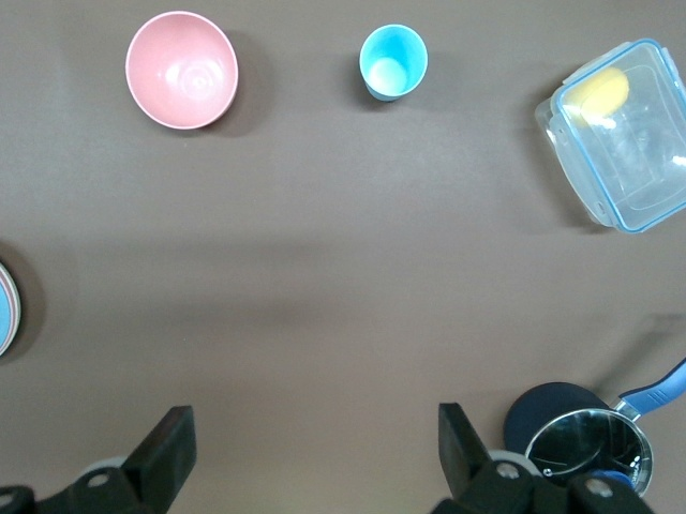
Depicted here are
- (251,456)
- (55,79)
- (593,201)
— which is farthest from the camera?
(251,456)

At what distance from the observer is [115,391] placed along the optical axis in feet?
2.05

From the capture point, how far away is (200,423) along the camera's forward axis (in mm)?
630

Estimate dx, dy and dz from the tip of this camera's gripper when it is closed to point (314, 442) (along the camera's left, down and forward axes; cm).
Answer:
(3.7, 22.3, 46.9)

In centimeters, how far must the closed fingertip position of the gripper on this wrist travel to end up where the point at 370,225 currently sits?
42.9

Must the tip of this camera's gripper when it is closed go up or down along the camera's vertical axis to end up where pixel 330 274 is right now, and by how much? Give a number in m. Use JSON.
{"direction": "up", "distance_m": 0.037}

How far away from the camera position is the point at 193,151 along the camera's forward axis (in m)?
0.56

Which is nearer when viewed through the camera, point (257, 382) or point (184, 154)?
point (184, 154)

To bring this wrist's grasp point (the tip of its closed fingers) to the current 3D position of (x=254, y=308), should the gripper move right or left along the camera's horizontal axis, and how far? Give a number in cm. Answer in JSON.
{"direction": "left", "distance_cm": 12.1}

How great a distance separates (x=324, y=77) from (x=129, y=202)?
1.051 ft

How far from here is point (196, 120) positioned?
1.774ft

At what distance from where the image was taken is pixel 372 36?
49.0 cm

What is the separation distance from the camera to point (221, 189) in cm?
57.2

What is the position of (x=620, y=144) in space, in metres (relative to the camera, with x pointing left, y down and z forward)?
(-0.335, -0.140, 0.501)

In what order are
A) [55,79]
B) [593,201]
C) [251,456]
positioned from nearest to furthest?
[593,201], [55,79], [251,456]

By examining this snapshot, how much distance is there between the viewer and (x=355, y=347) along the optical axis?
23.89 inches

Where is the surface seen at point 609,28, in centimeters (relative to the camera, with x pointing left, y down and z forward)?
(-34.1, -29.9, 53.2)

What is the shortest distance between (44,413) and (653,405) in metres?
0.87

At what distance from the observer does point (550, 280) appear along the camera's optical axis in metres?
0.59

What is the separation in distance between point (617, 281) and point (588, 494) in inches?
23.43

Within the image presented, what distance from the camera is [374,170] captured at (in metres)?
0.57

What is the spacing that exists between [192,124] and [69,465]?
1.841 feet

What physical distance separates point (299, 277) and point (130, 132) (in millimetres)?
305

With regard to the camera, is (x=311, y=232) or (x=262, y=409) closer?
(x=311, y=232)

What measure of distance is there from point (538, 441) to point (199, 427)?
48.9 centimetres

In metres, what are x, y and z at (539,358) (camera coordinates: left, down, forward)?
(-0.285, 0.146, 0.606)

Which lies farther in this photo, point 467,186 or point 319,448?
point 319,448
